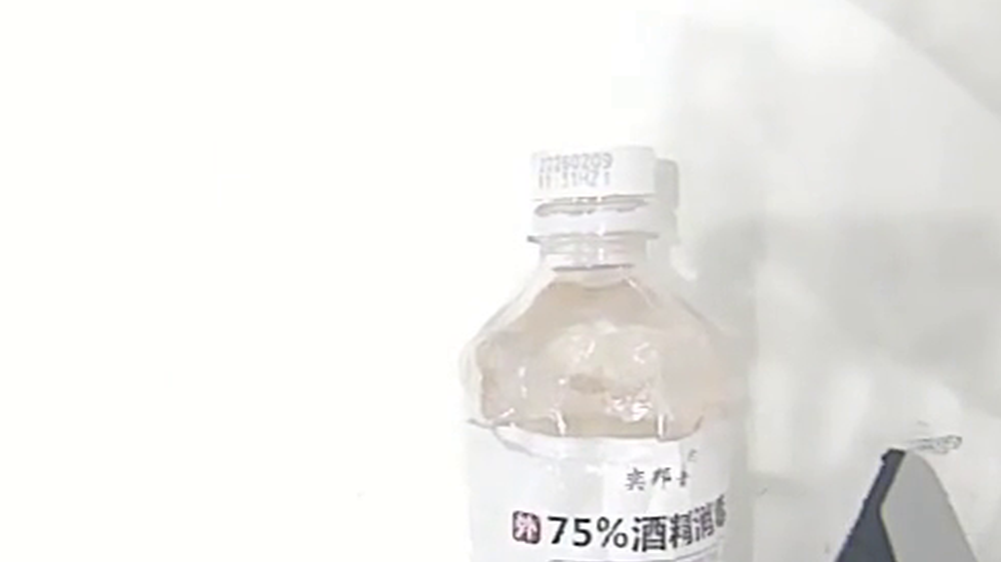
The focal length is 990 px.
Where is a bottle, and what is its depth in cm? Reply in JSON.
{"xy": [602, 384], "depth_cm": 21.9}
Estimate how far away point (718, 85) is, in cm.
24.9
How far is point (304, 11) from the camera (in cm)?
27.4
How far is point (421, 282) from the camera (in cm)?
28.2
